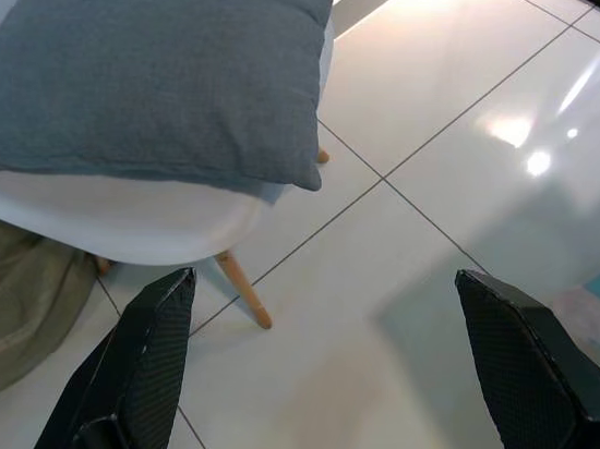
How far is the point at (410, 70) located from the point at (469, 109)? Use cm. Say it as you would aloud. sixteen centimetres
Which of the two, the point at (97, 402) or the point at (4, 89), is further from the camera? the point at (4, 89)
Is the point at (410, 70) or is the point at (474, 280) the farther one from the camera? the point at (410, 70)
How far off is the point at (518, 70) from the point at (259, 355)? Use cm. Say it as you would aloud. eighty centimetres
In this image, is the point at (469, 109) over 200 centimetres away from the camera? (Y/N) N
